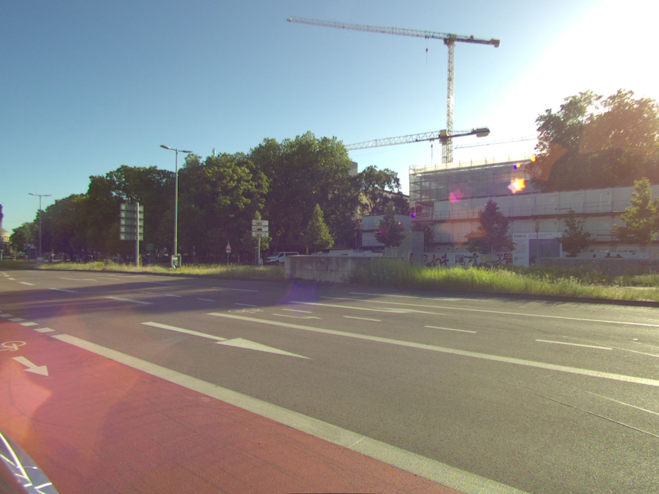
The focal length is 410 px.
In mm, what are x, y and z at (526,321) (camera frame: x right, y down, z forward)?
(3845, 1422, 7971)

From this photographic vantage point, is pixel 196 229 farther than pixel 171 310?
Yes

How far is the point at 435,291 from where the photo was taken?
44.9ft

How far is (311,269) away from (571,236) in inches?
1363

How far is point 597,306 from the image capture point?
33.0ft

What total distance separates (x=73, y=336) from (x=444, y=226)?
163 ft

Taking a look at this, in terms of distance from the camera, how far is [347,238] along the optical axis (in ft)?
260

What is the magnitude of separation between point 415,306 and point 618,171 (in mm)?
53235

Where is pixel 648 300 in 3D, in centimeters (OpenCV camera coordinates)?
(781, 128, 995)

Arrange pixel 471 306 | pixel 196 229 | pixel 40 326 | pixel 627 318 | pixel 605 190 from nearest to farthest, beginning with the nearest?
pixel 627 318, pixel 40 326, pixel 471 306, pixel 605 190, pixel 196 229

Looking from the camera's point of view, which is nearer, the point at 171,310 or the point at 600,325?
the point at 600,325

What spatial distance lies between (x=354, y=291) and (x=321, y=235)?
1013 inches

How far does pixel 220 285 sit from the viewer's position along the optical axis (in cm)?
1822

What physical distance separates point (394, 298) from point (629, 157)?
50.5 metres

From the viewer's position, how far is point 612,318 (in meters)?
8.30

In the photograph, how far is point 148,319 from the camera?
932 centimetres

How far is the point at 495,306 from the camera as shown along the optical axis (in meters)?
10.3

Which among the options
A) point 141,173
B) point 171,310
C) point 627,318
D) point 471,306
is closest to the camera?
point 627,318

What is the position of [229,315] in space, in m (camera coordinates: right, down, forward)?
(-2.34, 1.55, 9.66)

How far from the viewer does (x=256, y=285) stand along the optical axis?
58.2 ft

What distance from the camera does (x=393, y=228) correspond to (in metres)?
35.0

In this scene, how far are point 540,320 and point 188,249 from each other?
65.0 metres
